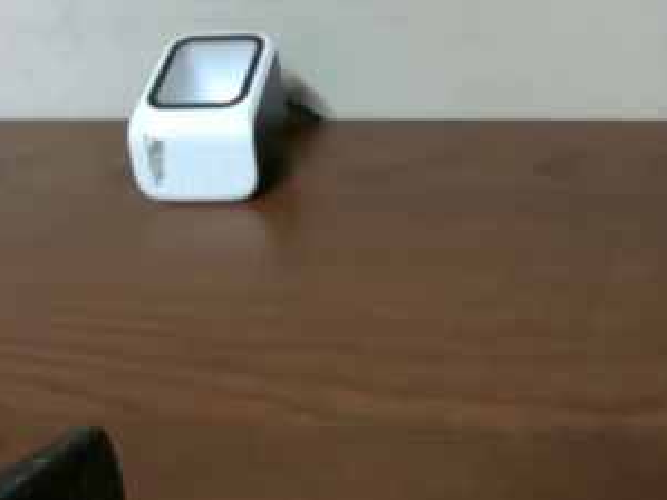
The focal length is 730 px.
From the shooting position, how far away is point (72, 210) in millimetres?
551

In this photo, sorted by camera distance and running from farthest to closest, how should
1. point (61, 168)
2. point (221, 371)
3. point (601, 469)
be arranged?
point (61, 168)
point (221, 371)
point (601, 469)

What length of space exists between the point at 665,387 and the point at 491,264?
134mm

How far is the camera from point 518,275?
1.353 ft

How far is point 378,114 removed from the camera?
0.634 meters

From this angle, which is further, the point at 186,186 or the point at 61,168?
the point at 61,168

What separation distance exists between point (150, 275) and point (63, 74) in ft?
1.013

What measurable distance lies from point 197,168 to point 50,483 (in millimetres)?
449

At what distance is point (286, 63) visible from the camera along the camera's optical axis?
629 millimetres

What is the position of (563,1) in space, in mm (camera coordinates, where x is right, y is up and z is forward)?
(180, 196, 540)

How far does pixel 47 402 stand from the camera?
38.3 centimetres

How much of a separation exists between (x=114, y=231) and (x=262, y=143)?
0.113 metres

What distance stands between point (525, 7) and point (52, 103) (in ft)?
1.428

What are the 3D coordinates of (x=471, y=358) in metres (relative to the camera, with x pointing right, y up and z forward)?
(0.070, -0.054, 0.360)

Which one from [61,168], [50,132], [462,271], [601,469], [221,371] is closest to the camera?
[601,469]

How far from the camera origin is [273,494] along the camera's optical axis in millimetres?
311

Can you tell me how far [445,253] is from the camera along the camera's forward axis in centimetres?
44.4

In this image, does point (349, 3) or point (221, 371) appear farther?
point (349, 3)

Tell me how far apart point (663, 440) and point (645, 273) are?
5.02 inches

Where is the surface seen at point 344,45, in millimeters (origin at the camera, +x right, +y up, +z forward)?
(11, 171, 607)

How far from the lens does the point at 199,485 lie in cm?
32.3

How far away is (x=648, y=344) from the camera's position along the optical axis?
13.70 inches

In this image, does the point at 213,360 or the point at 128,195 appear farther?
the point at 128,195
